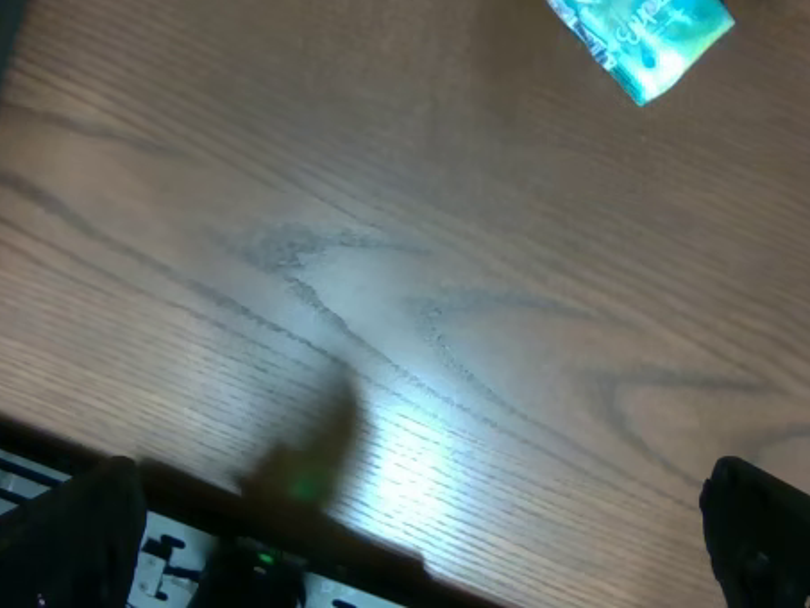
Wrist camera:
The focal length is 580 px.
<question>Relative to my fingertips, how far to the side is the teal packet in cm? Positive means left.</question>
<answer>-10.8</answer>
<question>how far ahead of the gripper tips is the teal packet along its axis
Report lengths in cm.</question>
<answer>22.7</answer>
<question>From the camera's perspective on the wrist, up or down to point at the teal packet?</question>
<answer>up</answer>
